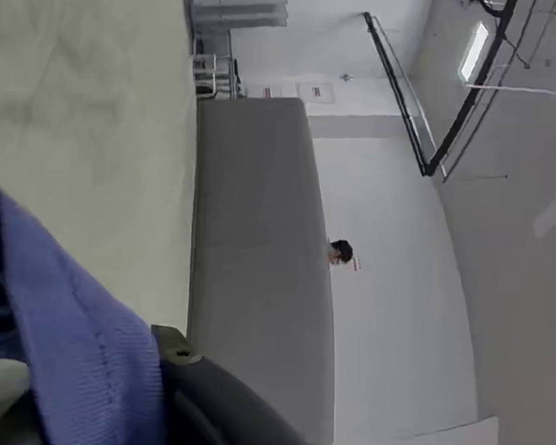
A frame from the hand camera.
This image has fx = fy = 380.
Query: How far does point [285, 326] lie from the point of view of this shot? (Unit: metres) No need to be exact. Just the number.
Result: 1.3
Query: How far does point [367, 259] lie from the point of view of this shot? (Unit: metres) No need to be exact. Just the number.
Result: 7.8
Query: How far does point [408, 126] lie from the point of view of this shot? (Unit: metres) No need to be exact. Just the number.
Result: 6.1
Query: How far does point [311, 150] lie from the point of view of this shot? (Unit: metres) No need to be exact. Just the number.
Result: 1.6
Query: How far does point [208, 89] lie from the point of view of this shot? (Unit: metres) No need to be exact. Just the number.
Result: 5.3
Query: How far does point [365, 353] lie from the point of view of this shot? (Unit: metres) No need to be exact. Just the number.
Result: 7.2
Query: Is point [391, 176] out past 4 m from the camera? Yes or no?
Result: Yes
